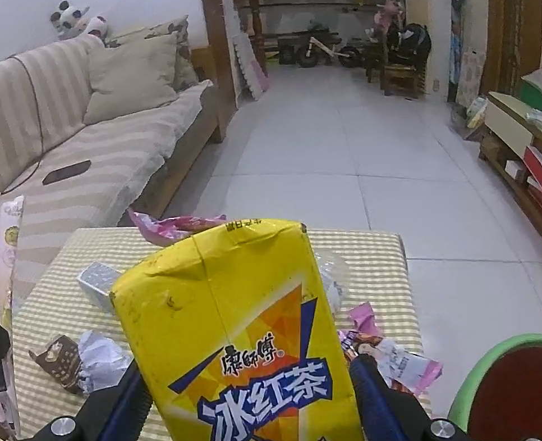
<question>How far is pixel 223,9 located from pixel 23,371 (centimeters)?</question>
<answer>244.6cm</answer>
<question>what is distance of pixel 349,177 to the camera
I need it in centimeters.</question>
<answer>157.0cm</answer>
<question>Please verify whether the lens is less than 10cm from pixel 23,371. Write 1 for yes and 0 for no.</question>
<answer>0</answer>
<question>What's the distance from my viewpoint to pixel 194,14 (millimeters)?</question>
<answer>1693mm</answer>
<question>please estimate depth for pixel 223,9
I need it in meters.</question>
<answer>2.094m</answer>
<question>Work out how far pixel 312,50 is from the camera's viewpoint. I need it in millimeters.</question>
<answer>3982mm</answer>
